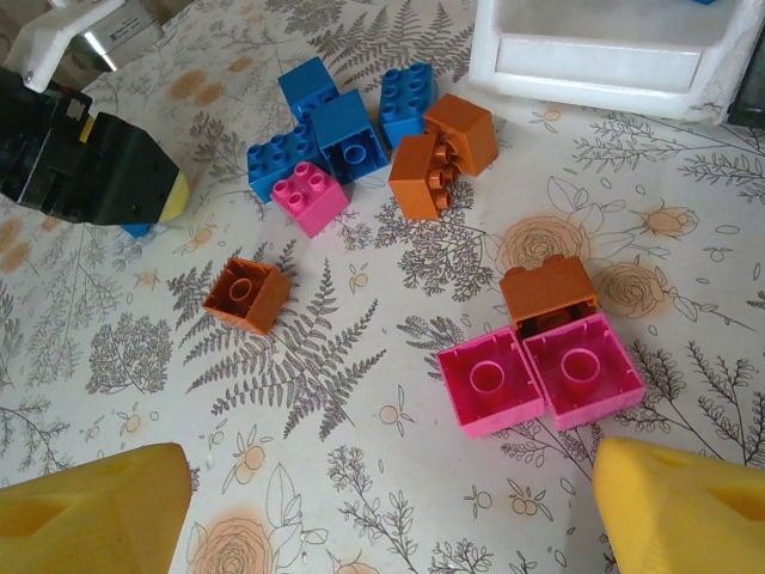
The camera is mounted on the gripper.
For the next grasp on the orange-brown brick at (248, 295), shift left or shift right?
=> left
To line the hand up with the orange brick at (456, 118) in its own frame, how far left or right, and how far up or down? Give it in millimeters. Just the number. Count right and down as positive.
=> [36, -49]
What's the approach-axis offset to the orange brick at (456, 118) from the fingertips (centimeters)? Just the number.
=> 18.0
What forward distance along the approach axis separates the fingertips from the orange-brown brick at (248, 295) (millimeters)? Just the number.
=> 144
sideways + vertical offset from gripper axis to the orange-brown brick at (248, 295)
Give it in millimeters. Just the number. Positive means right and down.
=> [-70, 33]
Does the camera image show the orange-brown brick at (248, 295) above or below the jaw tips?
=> above
